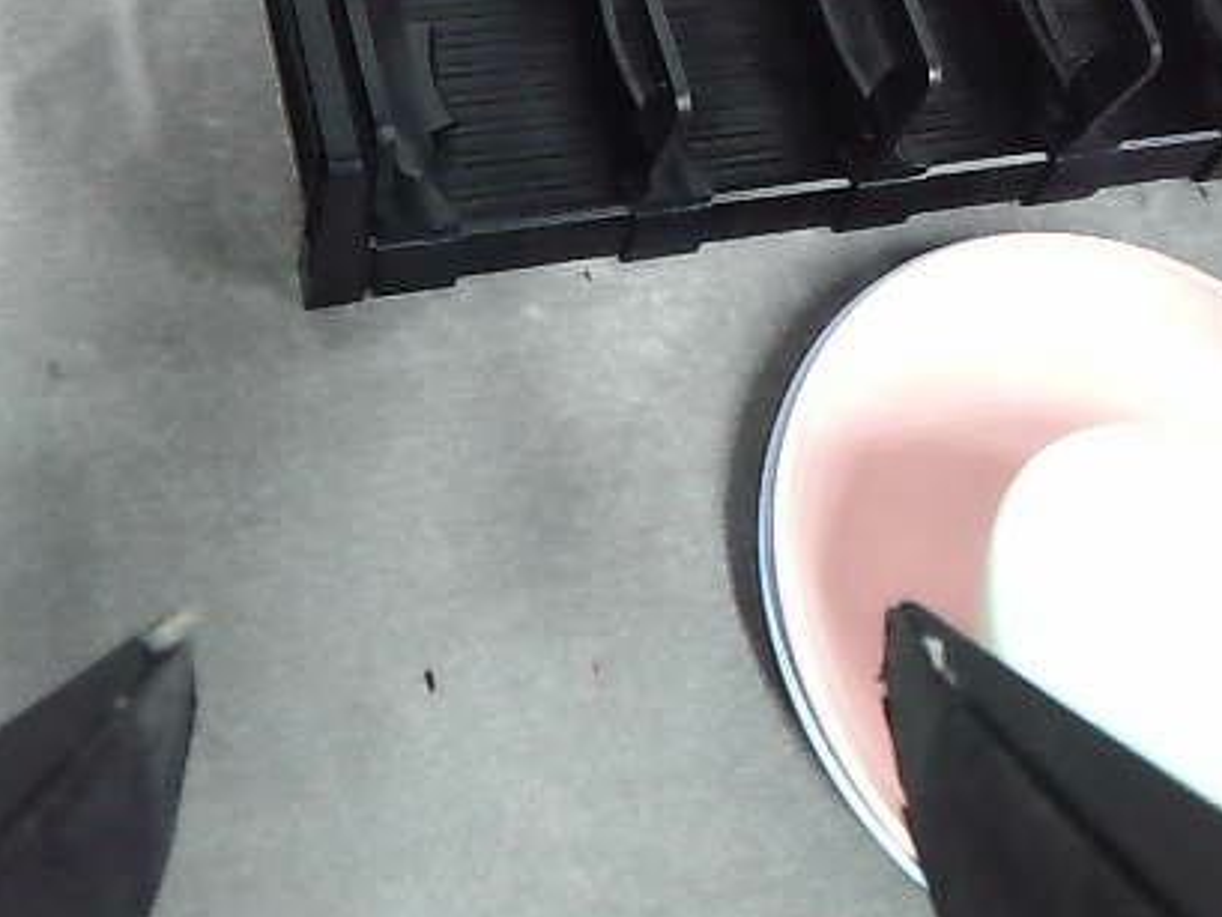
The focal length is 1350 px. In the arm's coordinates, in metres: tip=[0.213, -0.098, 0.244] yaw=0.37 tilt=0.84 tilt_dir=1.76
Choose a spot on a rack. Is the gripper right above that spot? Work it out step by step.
Rack: pixel (584, 70)
Spot straight below the gripper: (357, 869)
Gap right in the picture ≈ 0.053 m
Gap up in the picture ≈ 0.223 m
Picture right, in the arm's axes = (cos(yaw), sin(yaw)) = (cos(0.37), sin(0.37)) = (0.932, 0.362)
Picture up, in the arm's axes = (-sin(yaw), cos(yaw)) = (-0.362, 0.932)
Move = gap right * picture right + gap up * picture up = 0.053 * (0.932, 0.362) + 0.223 * (-0.362, 0.932) = (-0.031, 0.227) m
New position = tip + move = (0.213, -0.098) + (-0.031, 0.227) = (0.182, 0.129) m
Distance to move = sqrt((-0.031)^2 + 0.227^2) = 0.229 m
Lined up (within 0.02 m)? 0.229 >= 0.02, so no
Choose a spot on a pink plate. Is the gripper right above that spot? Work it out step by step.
Pink plate: pixel (993, 347)
Spot straight below the gripper: (357, 869)
Gap right in the picture ≈ 0.181 m
Gap up in the picture ≈ 0.149 m
Picture right, in the arm's axes = (cos(yaw), sin(yaw)) = (cos(0.37), sin(0.37)) = (0.932, 0.362)
Picture up, in the arm's axes = (-sin(yaw), cos(yaw)) = (-0.362, 0.932)
Move = gap right * picture right + gap up * picture up = 0.181 * (0.932, 0.362) + 0.149 * (-0.362, 0.932) = (0.115, 0.204) m
New position = tip + move = (0.213, -0.098) + (0.115, 0.204) = (0.328, 0.106) m
Distance to move = sqrt(0.115^2 + 0.204^2) = 0.234 m
Lined up (within 0.02 m)? 0.234 >= 0.02, so no
